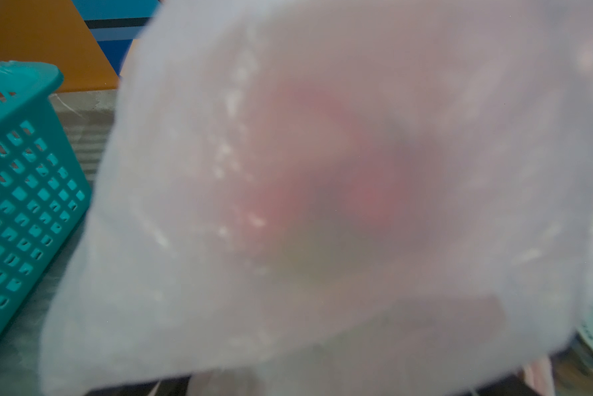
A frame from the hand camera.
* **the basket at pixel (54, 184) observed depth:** 19.4 centimetres.
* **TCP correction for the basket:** Left 22.7 centimetres, up 0.7 centimetres.
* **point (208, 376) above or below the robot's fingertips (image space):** Below.
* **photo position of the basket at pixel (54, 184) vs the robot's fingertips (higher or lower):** Higher.
